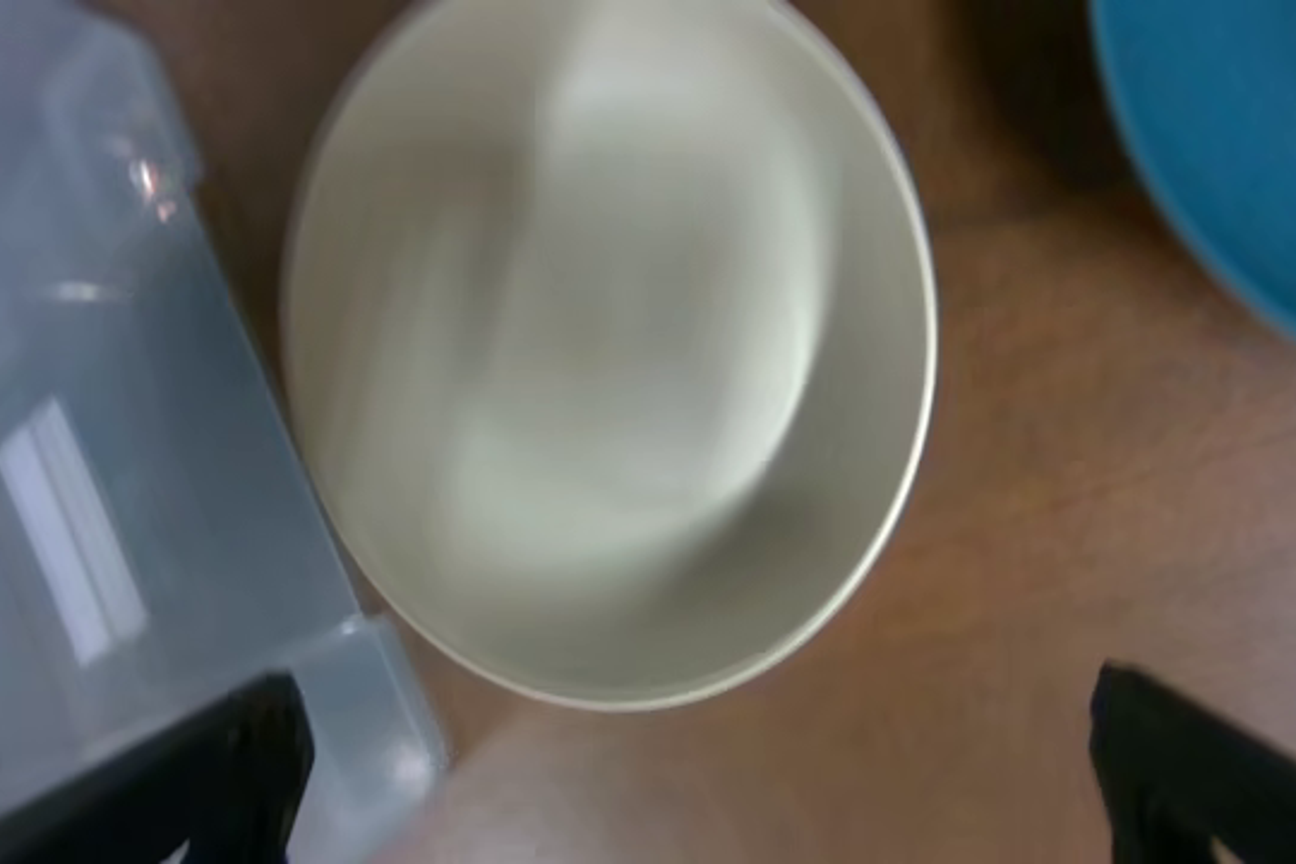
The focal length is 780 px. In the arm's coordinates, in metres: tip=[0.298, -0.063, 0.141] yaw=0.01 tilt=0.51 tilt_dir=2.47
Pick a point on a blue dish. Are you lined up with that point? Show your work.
Blue dish: pixel (1282, 97)
Where the gripper would land: (881, 499)
Gap right in the picture ≈ 0.087 m
Gap up in the picture ≈ 0.102 m
Picture right, in the arm's axes = (cos(yaw), sin(yaw)) = (cos(0.01), sin(0.01)) = (1.000, 0.010)
Picture up, in the arm's axes = (-sin(yaw), cos(yaw)) = (-0.010, 1.000)
Move = gap right × picture right + gap up × picture up = 0.087 × (1.000, 0.010) + 0.102 × (-0.010, 1.000) = (0.086, 0.103) m
New position = tip + move = (0.298, -0.063) + (0.086, 0.103) = (0.384, 0.040) m
Length of the move = √(0.086² + 0.103²) = 0.134 m
Lined up (within 0.02 m)? 0.134 ≥ 0.02, so no
